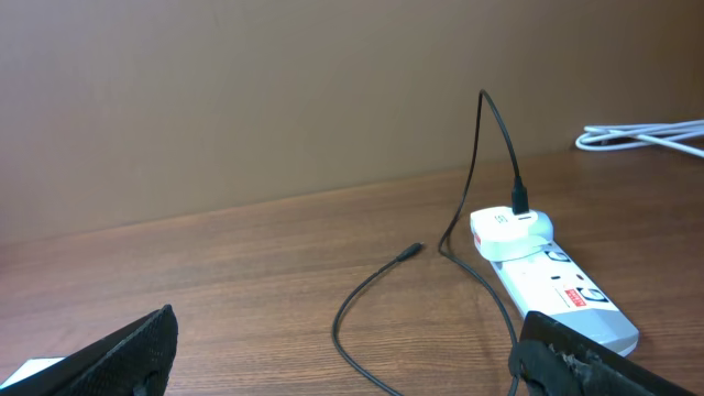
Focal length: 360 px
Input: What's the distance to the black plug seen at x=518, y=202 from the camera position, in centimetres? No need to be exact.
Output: About 34 cm.
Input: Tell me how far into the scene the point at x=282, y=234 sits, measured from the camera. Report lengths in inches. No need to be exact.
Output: About 21 in.
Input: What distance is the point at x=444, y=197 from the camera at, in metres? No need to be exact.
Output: About 0.53 m.
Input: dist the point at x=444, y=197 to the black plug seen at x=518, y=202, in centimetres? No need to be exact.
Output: About 19 cm.
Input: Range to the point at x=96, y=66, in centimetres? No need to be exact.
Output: About 57 cm.
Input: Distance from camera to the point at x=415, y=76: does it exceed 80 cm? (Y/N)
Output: N.
